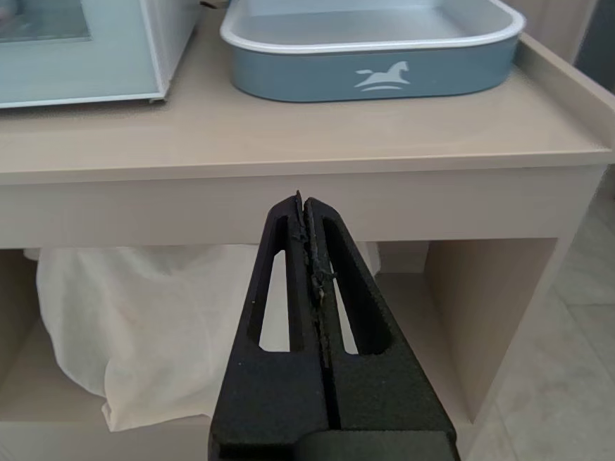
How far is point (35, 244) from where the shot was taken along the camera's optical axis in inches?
18.30

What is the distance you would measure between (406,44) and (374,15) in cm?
30.3

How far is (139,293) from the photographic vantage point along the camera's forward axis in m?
0.65

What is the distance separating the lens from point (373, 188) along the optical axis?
436 mm

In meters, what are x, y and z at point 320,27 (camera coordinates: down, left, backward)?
(-0.304, -0.018, -0.695)

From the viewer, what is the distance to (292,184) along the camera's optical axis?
1.405 feet

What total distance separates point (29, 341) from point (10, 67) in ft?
1.91

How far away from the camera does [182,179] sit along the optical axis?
419 mm

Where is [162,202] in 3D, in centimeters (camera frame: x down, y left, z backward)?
(-2.8, 14.1, -43.4)

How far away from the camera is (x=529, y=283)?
22.29 inches

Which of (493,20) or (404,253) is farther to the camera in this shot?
(404,253)

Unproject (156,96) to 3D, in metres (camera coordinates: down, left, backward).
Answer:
(-0.145, 0.164, -0.484)

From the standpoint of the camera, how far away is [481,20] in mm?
601

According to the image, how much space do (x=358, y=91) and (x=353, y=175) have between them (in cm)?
12.3

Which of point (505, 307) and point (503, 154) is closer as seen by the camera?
point (503, 154)

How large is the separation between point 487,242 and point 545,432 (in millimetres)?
738

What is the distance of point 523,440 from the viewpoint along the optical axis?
1130mm

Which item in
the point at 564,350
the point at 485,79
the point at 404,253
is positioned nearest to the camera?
the point at 485,79

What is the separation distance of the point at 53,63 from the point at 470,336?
0.68 m

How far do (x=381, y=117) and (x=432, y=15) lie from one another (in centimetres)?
34.4

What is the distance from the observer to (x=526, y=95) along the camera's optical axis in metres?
0.51

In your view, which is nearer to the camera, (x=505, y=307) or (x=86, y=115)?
(x=86, y=115)

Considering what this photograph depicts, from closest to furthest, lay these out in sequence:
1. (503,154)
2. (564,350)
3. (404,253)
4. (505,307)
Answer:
(503,154)
(505,307)
(404,253)
(564,350)
